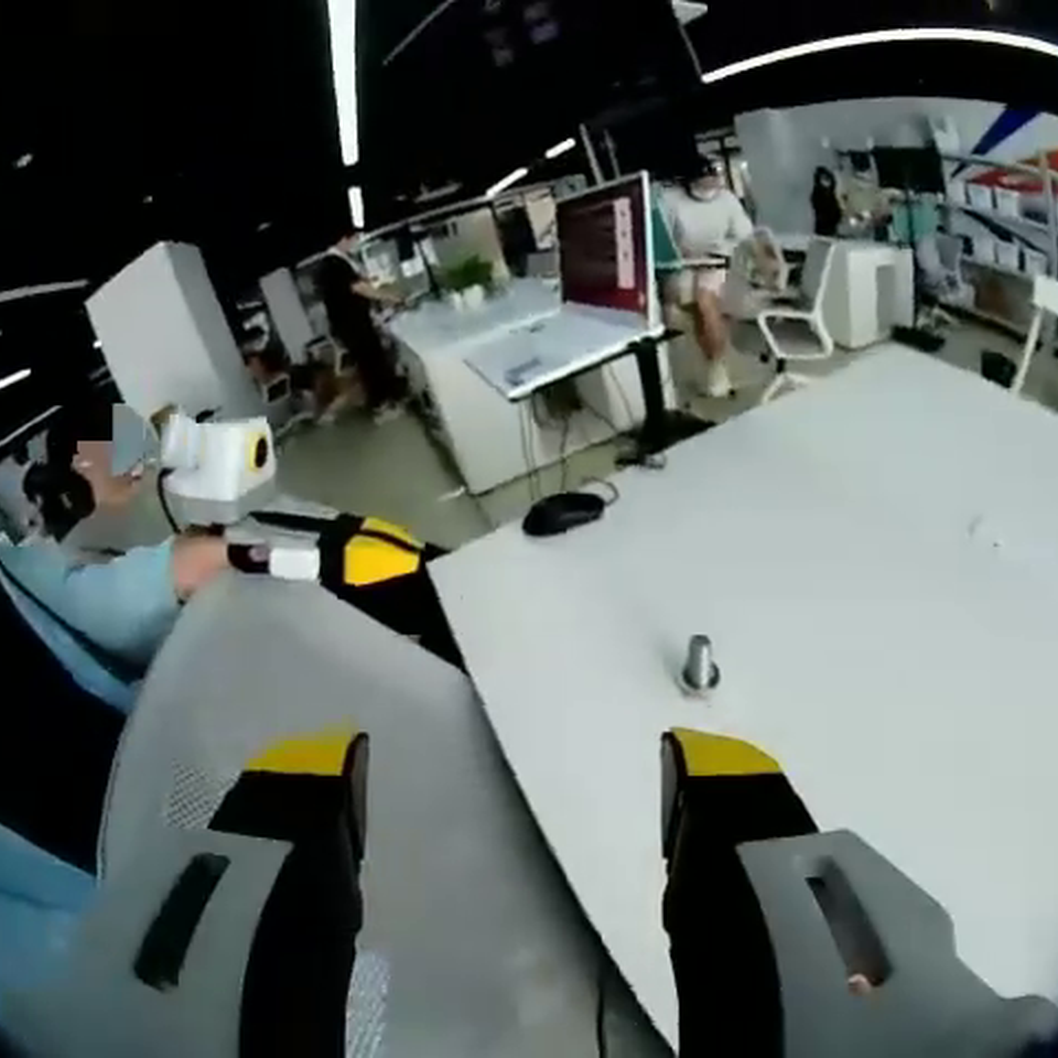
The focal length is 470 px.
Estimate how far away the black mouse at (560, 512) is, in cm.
63.4
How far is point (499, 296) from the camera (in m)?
2.681
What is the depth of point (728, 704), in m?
0.342
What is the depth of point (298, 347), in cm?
438.2
